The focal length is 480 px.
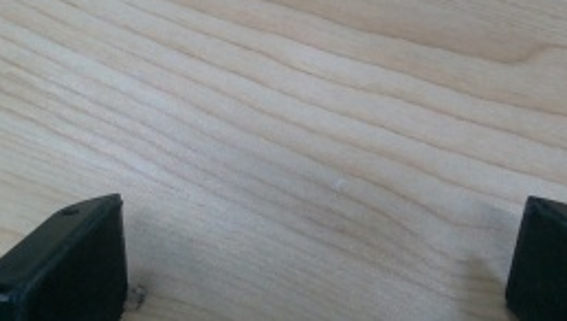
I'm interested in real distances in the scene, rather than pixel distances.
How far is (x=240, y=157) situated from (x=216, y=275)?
0.101ft

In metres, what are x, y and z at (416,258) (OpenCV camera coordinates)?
(0.029, 0.022, 0.104)

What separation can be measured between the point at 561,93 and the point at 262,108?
79mm

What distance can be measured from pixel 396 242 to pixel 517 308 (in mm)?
27

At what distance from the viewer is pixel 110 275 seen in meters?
0.080

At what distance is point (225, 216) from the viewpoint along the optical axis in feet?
0.358

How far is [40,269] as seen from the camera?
0.201 feet

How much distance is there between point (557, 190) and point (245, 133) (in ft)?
0.249

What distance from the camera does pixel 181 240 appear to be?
4.16 inches

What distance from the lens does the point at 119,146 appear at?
4.68 inches

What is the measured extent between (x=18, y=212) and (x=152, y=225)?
0.105ft

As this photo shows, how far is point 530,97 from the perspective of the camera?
0.129 meters

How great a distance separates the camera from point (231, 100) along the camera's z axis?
0.417 feet

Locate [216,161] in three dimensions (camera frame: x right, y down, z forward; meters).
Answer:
(-0.016, 0.000, 0.117)

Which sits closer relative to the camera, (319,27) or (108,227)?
(108,227)

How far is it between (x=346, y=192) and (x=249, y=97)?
0.037 metres

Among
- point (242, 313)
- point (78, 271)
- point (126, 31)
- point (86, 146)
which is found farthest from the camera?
point (126, 31)

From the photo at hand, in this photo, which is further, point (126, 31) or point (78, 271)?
point (126, 31)

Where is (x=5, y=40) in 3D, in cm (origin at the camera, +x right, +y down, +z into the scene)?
(-8.0, -3.4, 13.8)

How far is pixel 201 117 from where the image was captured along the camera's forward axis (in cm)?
12.4

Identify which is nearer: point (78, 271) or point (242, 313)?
point (78, 271)

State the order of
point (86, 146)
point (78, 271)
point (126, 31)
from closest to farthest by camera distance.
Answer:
point (78, 271) → point (86, 146) → point (126, 31)

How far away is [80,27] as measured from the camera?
14.1cm
